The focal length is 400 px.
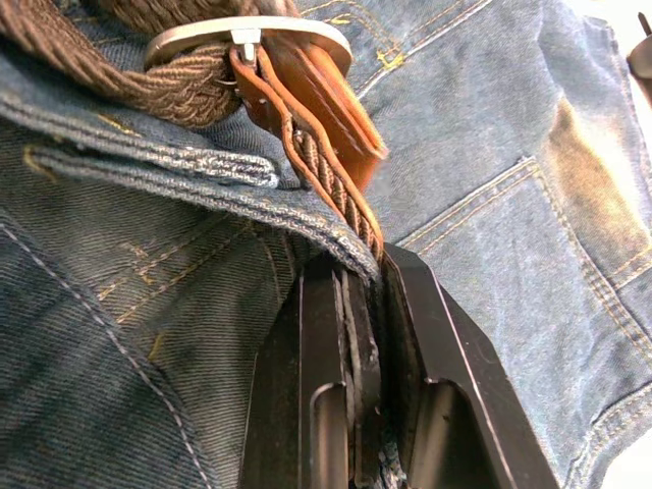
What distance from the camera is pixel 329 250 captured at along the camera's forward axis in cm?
7.6

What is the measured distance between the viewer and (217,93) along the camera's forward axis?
3.54 inches

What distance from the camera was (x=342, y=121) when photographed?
0.090 meters

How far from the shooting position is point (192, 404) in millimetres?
91

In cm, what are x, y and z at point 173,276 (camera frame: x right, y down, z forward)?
(-3.8, 0.9, 9.8)

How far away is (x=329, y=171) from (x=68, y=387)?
0.073 meters

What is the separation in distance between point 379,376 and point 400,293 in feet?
0.048

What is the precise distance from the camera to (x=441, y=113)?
0.564ft

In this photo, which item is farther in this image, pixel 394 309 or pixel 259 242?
pixel 259 242

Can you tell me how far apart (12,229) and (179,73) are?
1.97 inches

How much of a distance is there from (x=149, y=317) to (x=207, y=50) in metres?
0.061

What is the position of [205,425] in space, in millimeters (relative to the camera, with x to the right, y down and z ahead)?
(-28, 42, 90)

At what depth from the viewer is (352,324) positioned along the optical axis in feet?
0.224

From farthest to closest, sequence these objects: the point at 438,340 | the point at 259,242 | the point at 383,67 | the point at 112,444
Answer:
the point at 383,67 > the point at 259,242 > the point at 112,444 > the point at 438,340

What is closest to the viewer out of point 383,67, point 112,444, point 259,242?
point 112,444

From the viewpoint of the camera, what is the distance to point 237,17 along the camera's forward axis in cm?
8.4

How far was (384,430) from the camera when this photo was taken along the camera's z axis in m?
0.067

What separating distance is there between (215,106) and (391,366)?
6.8 centimetres

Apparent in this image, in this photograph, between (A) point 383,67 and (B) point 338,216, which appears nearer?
(B) point 338,216

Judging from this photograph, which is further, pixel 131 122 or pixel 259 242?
pixel 259 242

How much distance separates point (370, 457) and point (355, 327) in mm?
21

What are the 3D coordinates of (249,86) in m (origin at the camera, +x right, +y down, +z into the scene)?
(-0.016, -0.032, 0.084)

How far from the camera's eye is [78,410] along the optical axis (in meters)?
0.085
